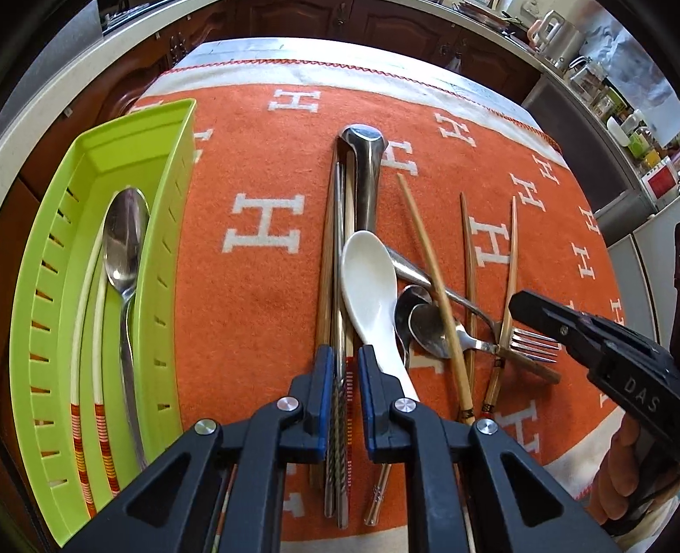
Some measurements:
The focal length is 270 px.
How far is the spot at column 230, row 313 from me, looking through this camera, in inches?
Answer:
around 5.3 in
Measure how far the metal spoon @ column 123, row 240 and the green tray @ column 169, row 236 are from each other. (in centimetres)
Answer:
around 3.0 cm
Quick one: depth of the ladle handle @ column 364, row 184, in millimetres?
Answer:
around 169 mm
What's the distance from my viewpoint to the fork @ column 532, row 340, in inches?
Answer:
around 6.2 in
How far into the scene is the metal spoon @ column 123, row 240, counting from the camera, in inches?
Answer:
around 4.4 in
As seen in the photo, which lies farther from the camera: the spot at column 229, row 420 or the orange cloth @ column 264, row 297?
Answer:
the orange cloth @ column 264, row 297
